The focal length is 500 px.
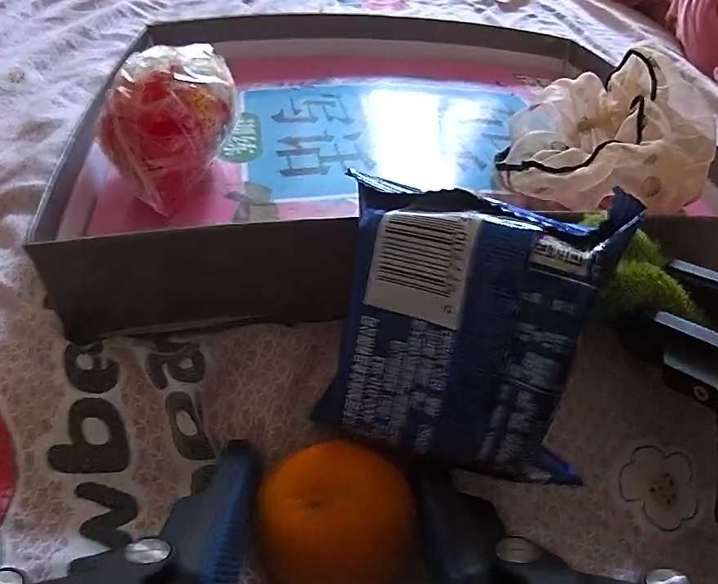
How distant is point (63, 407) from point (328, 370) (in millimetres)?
71

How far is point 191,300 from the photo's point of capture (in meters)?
0.13

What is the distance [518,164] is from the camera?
0.606 feet

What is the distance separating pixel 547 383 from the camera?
0.09m

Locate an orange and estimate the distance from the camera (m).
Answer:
[335, 520], 0.093 m

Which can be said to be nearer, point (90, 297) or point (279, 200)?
point (90, 297)

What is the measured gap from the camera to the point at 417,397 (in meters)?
0.10

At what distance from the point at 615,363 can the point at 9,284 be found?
0.20 m

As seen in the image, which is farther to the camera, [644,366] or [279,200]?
[279,200]

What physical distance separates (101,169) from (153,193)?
4.5 centimetres

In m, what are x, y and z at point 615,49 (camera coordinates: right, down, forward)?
(0.283, -0.271, 0.457)

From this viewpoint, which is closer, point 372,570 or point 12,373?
point 372,570

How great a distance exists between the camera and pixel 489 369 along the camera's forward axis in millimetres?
92

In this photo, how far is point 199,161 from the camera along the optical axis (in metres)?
0.16

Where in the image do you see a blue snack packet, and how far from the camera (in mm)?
(461, 337), 93 mm

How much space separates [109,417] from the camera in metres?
0.11

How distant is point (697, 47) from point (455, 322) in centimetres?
74.8

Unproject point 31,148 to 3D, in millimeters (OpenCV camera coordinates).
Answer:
(-157, -73, 200)

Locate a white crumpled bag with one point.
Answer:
(616, 133)

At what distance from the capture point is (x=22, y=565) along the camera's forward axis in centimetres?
8.3

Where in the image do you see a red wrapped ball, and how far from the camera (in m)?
[168, 125], 0.148 m

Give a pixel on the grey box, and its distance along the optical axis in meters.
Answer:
(184, 288), 0.128 meters
